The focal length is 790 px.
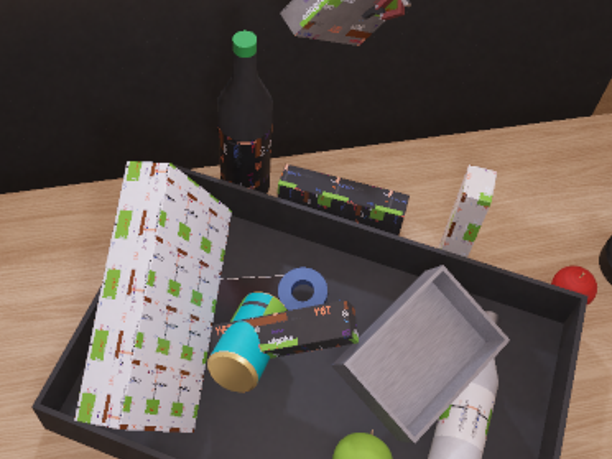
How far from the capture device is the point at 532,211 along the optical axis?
4.044 ft

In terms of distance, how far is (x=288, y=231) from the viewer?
1172 mm

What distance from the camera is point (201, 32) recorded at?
1.349 metres

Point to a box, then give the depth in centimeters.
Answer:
(338, 5), 107.2 centimeters

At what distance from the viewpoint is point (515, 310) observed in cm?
113.1

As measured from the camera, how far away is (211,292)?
98.2 cm

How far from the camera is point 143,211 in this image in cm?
84.1

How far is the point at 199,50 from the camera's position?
54.43 inches

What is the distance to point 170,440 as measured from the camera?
0.994 metres

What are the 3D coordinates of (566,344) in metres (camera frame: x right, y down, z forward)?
(0.338, 0.150, 1.064)

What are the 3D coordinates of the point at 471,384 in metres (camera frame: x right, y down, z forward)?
(0.203, 0.191, 1.000)
